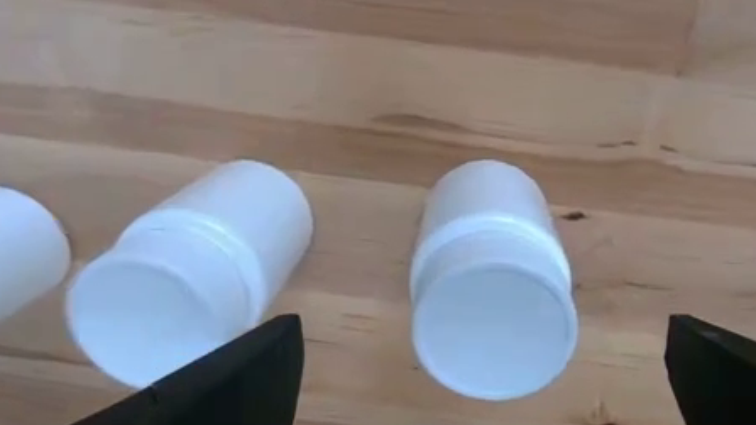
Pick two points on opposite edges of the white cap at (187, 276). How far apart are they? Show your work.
Actual size ≈ 7.4 cm
Opposite edges: (82, 346), (304, 201)
Apparent size = √((304 − 82)² + (346 − 201)²) = 265 px
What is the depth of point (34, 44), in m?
0.165
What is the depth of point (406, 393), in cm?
21.0
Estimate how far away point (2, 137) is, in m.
0.177
